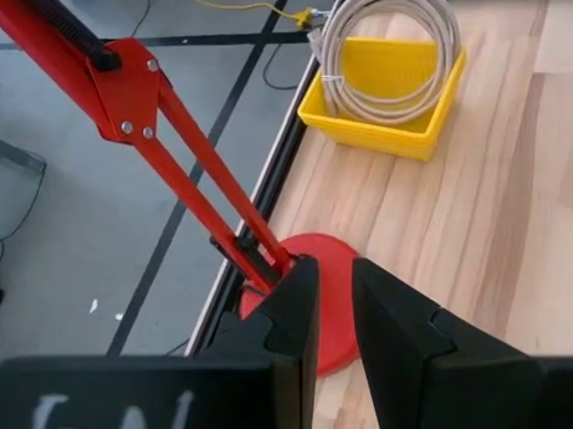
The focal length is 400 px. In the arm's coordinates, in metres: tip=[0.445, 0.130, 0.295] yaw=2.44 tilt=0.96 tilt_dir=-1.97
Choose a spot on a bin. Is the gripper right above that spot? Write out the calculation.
Bin: pixel (379, 137)
Going straight down, the gripper lands at: (454, 398)
Offset right in the picture ≈ -0.020 m
Offset up in the picture ≈ 0.238 m
Picture right, in the arm's axes = (cos(yaw), sin(yaw)) = (cos(2.44), sin(2.44)) = (-0.764, 0.645)
Picture up, in the arm's axes = (-sin(yaw), cos(yaw)) = (-0.645, -0.764)
Move = offset right · picture right + offset up · picture up = -0.020 · (-0.764, 0.645) + 0.238 · (-0.645, -0.764) = (-0.138, -0.195) m
New position = tip + move = (0.445, 0.130) + (-0.138, -0.195) = (0.307, -0.065) m
Distance to move = √((-0.138)² + (-0.195)²) = 0.239 m
Lined up (within 0.02 m)? 0.239 ≥ 0.02, so no
